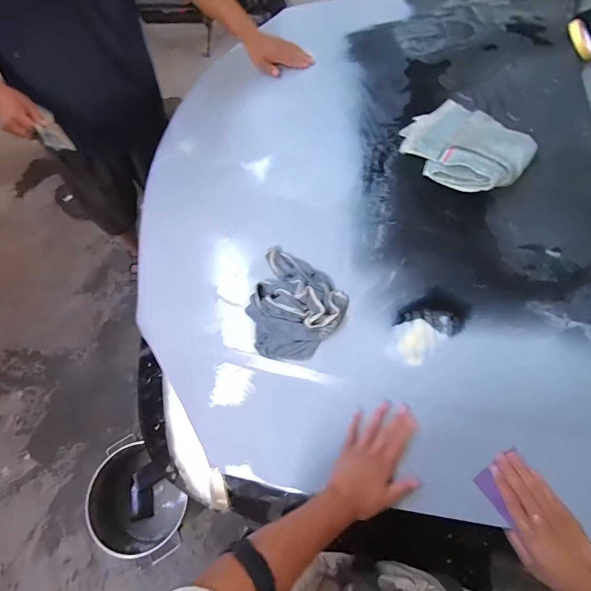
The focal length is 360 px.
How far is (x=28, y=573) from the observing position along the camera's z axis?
1.279 meters

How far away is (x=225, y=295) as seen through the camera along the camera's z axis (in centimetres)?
73.6

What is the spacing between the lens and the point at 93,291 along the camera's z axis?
5.535 feet

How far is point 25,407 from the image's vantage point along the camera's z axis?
1.487m

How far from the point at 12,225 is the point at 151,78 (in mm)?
1283

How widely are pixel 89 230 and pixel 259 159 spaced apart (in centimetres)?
141.4

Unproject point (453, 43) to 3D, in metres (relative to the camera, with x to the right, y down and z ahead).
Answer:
(0.393, -0.628, 0.904)

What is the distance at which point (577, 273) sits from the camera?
624 millimetres

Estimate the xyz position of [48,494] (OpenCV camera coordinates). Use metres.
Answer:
(-0.928, 0.746, 1.362)

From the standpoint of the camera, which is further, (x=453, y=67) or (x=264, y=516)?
(x=453, y=67)

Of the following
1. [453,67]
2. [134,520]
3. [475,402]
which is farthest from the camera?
[134,520]

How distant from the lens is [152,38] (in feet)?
6.988

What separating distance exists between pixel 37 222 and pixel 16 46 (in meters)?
1.222

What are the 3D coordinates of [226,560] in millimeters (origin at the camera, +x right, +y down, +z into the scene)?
(-73, 279, 383)

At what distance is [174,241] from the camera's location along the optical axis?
30.07 inches

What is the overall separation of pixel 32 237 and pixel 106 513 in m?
1.359

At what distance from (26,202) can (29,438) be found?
118.5 centimetres

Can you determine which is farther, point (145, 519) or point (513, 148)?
point (145, 519)

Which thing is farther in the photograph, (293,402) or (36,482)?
(36,482)

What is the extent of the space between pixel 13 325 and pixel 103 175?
961 mm

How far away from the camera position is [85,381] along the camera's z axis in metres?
1.557

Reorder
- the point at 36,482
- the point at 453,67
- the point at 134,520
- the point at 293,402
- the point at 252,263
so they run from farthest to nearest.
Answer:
the point at 36,482 → the point at 134,520 → the point at 453,67 → the point at 252,263 → the point at 293,402

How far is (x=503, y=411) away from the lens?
1.927 ft
